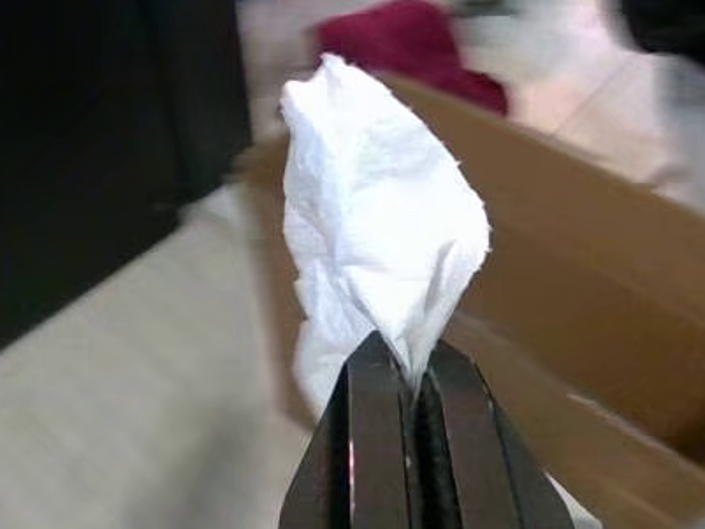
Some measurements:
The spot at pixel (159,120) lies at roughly 94.5cm from the camera.
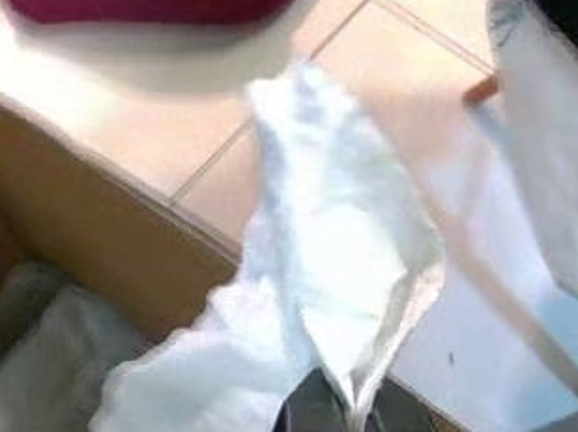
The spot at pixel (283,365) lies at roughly 11.5cm from the camera.
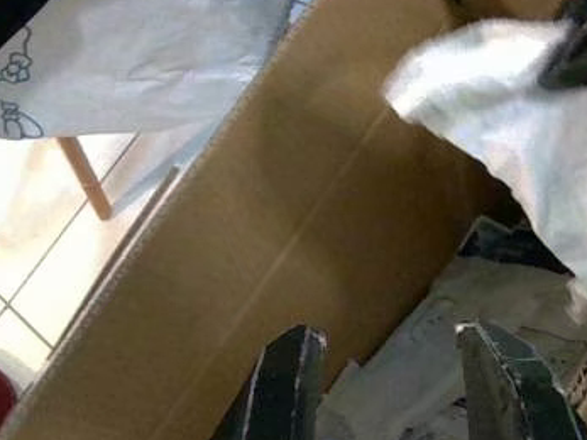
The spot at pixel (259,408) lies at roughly 8.0cm from the camera.
